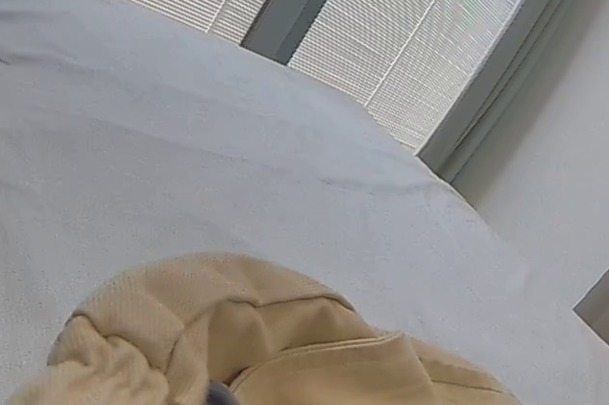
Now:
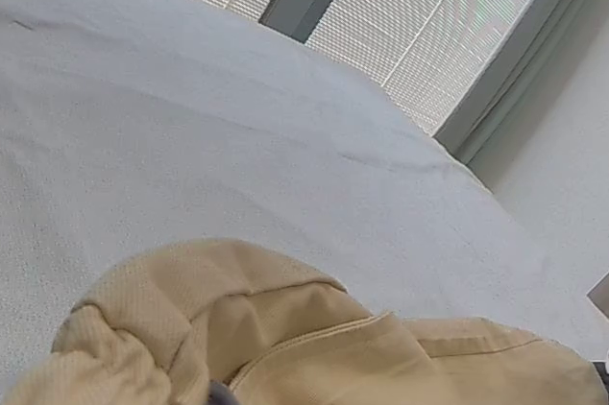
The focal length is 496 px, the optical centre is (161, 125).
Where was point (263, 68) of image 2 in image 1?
[245, 94]
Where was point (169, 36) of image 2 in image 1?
[149, 63]
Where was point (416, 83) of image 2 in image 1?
[401, 99]
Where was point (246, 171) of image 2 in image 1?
[223, 201]
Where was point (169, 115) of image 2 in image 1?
[146, 146]
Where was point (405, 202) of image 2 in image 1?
[387, 224]
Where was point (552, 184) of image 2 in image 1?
[539, 196]
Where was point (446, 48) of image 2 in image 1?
[430, 63]
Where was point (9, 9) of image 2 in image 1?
out of view
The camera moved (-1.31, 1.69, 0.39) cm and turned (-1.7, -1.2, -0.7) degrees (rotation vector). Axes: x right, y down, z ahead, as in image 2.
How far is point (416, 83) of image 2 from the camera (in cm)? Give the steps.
In image 1: (401, 99)
Lens distortion: too large to triangulate
Estimated depth ≈ 178.2 cm
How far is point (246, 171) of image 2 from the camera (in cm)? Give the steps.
In image 1: (223, 201)
Lens distortion: small
With the camera's turn undone = (223, 201) rotated by (1.7, 1.2, 0.7) degrees = (232, 187)
Parallax in y = 187 - 171 = 16 px
Pixels from centre = 187 - 125 = 62 px
Depth = (focal length * move down - pixels from centre * move ahead) / parallax = (496 * 1.69 - 62 * 0.39) / 16 = (838.24 - 24.18) / 16 = 814.06 / 16 = 50.9 cm
